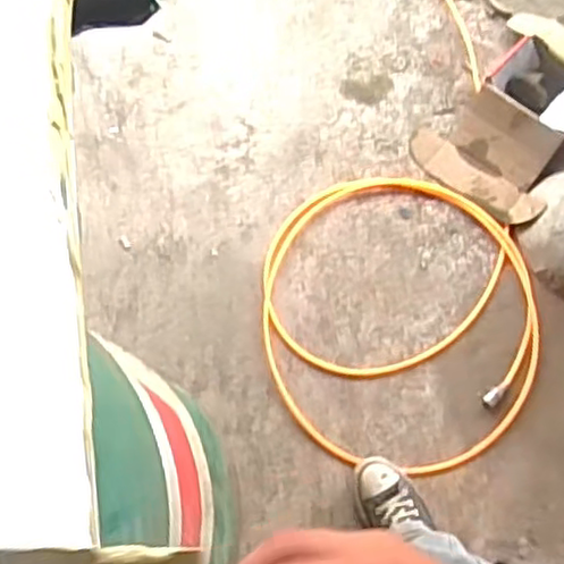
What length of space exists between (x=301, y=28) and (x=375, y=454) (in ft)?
3.146

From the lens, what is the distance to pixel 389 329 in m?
1.529

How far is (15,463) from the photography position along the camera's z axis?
0.474 metres

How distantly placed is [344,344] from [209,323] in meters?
0.276

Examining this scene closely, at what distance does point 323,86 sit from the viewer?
5.529ft

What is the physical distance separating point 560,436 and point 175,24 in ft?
4.005

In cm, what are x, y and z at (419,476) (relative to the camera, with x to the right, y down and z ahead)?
(26.2, 37.0, 144.5)

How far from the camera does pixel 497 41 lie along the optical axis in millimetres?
1755

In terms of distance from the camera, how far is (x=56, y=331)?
499mm

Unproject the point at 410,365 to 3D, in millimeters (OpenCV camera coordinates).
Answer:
(258, 169, 1517)

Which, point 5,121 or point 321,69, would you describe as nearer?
point 5,121

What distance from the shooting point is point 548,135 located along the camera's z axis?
1.632 m

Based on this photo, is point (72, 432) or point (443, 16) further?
point (443, 16)

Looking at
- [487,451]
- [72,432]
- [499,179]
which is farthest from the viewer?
[499,179]

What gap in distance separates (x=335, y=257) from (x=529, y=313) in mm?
423

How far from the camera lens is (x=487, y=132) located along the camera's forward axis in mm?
1674

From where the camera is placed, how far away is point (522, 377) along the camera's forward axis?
150.8cm

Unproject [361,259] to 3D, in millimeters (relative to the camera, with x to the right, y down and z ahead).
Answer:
(167, -48, 1573)

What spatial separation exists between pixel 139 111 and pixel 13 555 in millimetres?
1495

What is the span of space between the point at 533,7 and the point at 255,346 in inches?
42.84

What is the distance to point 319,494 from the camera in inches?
56.75

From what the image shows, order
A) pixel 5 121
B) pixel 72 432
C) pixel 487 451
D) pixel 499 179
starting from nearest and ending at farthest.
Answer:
pixel 72 432, pixel 5 121, pixel 487 451, pixel 499 179
